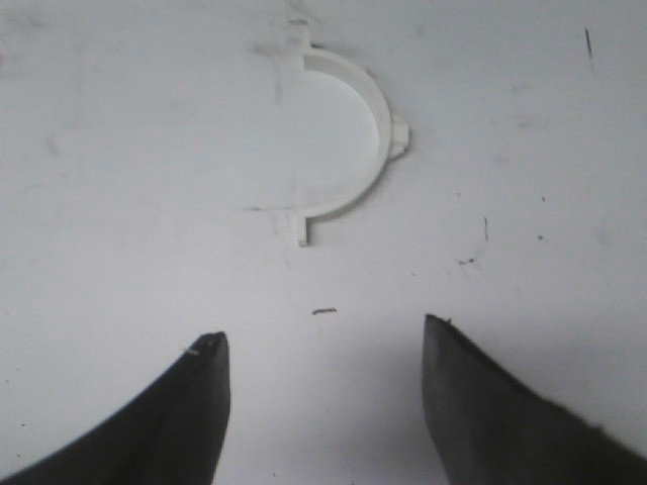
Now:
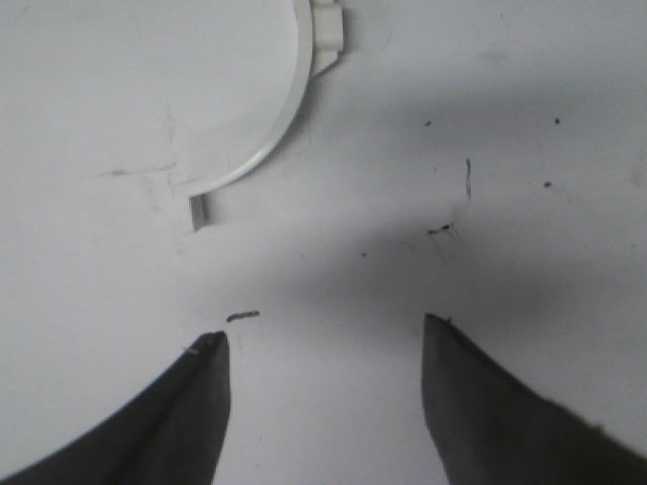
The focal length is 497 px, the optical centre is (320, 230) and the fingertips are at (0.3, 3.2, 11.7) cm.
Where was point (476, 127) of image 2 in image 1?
[490, 198]
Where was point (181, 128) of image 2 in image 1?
[299, 185]
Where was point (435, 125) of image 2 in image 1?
[463, 196]
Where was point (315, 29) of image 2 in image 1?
[392, 133]
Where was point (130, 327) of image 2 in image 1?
[244, 313]
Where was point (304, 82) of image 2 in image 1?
[383, 160]
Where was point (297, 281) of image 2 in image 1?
[365, 289]
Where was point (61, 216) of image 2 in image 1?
[211, 233]
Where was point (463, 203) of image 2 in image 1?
[483, 245]
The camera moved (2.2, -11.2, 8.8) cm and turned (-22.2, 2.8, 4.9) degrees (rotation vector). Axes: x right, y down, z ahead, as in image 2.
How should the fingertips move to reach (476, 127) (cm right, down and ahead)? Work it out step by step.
In image 1: (490, 198)
Lens distortion: small
Corrected for the turn = (490, 198) rotated by (22.2, -2.8, -4.9) degrees = (468, -24)
Parallax in y = -24 - 127 = -151 px
Pixels from centre = -24 - 230 = -254 px
Depth = (focal length * move down - pixels from centre * move ahead) / parallax = (497 * (-11.2) - (-254) * 8.8) / (-151) = (-5566.4 - (-2235.2)) / (-151) = -3331.2 / (-151) = 22.1 cm
Right of the camera = (x - centre x) * depth / focal length = (476 - 320) * 22.1 / 497 = 6.9 cm
Down from the camera = (y - centre y) * depth / focal length = (127 - 230) * 22.1 / 497 = -4.6 cm
Offset = (right, down, depth) - fingertips = (6.9, -4.6, 22.1) - (0.3, 3.2, 11.7) = (6.6, -7.8, 10.4) cm
Between the fingers? no
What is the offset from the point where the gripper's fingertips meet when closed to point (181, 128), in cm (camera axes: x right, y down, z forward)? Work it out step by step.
In image 1: (299, 185)
Lens distortion: small
Corrected for the turn = (299, 185) rotated by (22.2, -2.8, -4.9) degrees = (257, -24)
Parallax in y = -24 - 128 = -152 px
Pixels from centre = -24 - 230 = -254 px
Depth = (focal length * move down - pixels from centre * move ahead) / parallax = (497 * (-11.2) - (-254) * 8.8) / (-152) = (-5566.4 - (-2235.2)) / (-152) = -3331.2 / (-152) = 21.9 cm
Right of the camera = (x - centre x) * depth / focal length = (181 - 320) * 21.9 / 497 = -6.1 cm
Down from the camera = (y - centre y) * depth / focal length = (128 - 230) * 21.9 / 497 = -4.5 cm
Offset = (right, down, depth) - fingertips = (-6.1, -4.5, 21.9) - (0.3, 3.2, 11.7) = (-6.4, -7.7, 10.2) cm
Between the fingers? no
